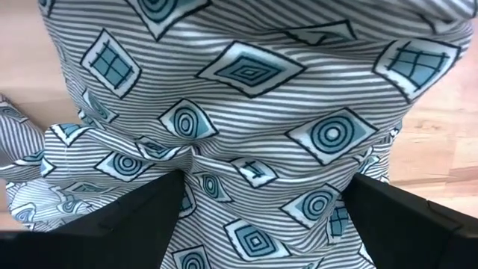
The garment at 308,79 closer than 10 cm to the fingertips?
Yes

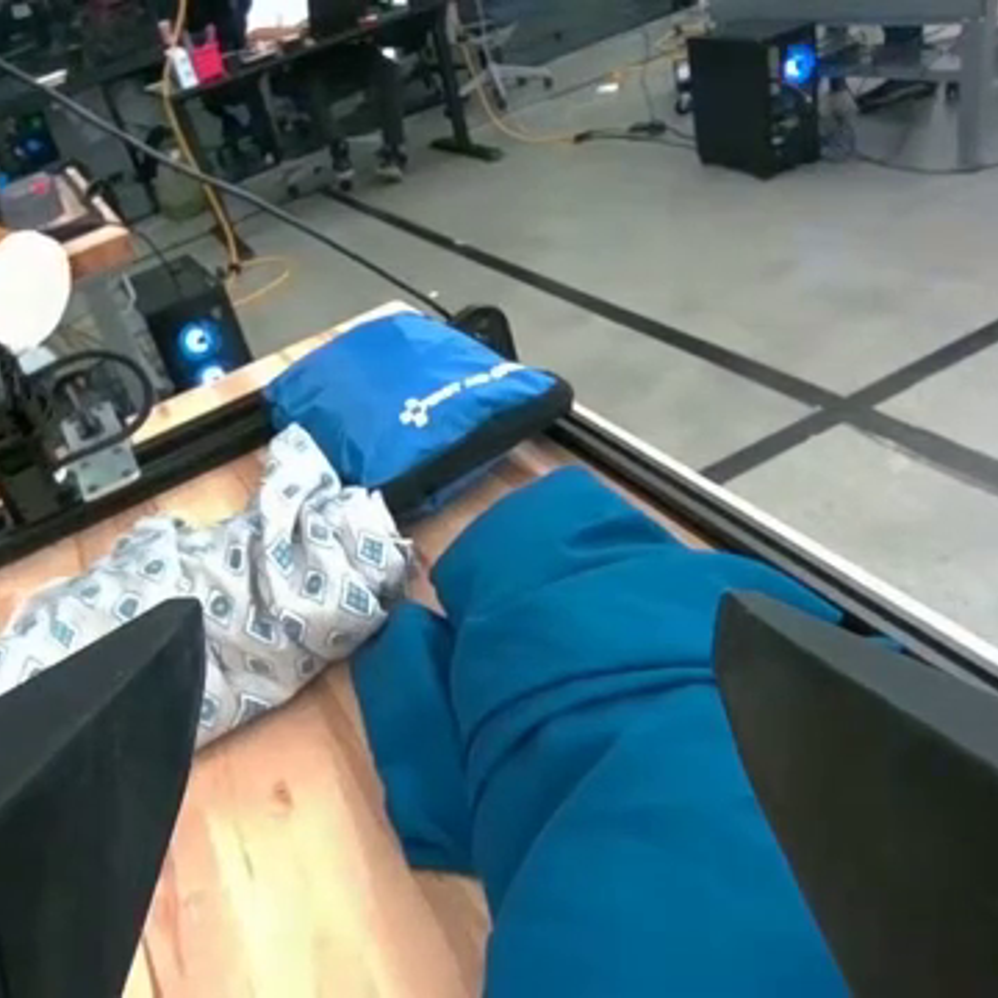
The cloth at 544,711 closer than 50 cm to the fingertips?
Yes

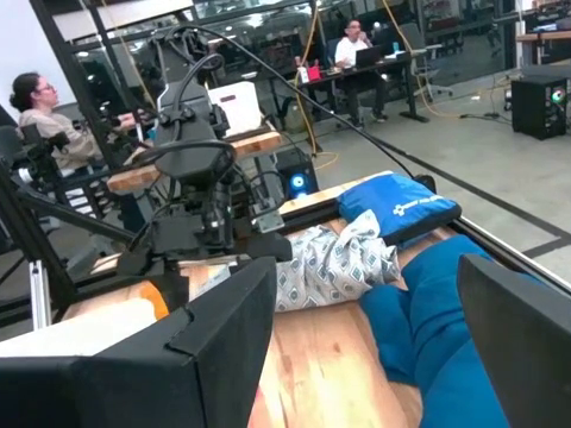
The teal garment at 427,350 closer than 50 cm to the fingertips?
Yes

